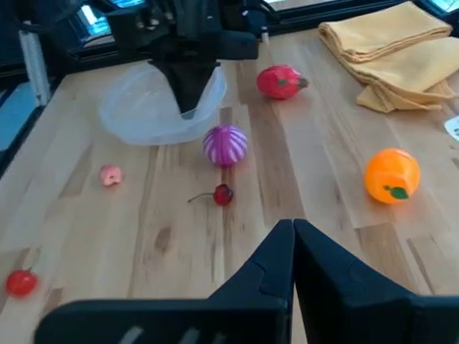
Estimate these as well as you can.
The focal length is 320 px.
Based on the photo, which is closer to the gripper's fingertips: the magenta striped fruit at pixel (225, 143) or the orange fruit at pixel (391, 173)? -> orange fruit
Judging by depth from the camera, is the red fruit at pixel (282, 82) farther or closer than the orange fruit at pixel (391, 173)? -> farther
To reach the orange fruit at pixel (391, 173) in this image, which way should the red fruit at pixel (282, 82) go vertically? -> down
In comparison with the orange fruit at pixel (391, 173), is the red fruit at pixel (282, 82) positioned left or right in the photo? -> left
